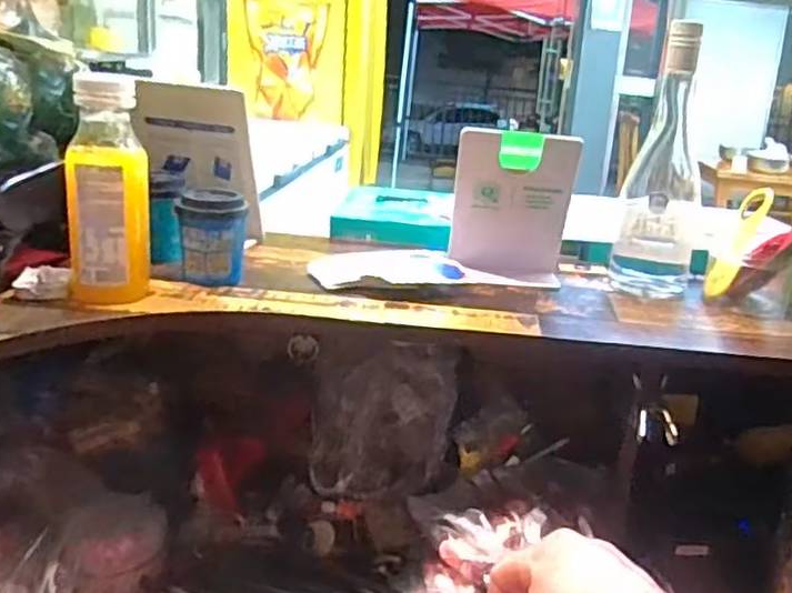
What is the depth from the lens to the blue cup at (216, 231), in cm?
64.0
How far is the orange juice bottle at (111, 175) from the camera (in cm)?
56.3
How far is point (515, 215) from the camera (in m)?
0.690
